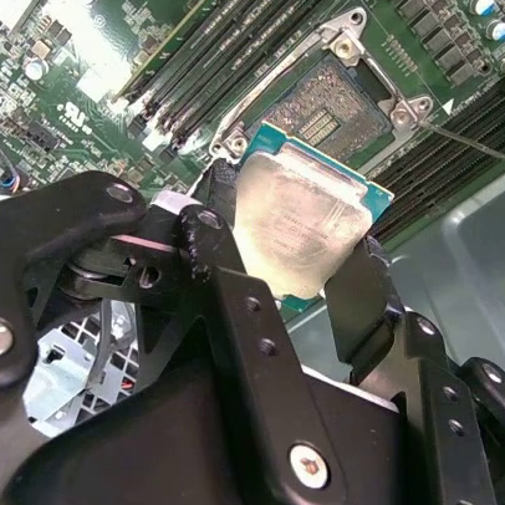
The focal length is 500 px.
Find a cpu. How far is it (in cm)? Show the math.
Pixel: (300, 220)
Endpoints: (235, 187), (348, 253)
Size in the image = √((348 - 235)² + (253 - 187)²) = 131 px
Actual size ≈ 4.0 cm
Distance from the camera = focal length × actual size / size in the image = 500 × 4.0 / 131 = 15.3 cm
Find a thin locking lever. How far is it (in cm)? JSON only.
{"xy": [470, 142], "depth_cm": 25.8}
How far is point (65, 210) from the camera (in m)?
0.090
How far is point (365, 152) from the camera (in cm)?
26.4
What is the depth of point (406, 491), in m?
0.076
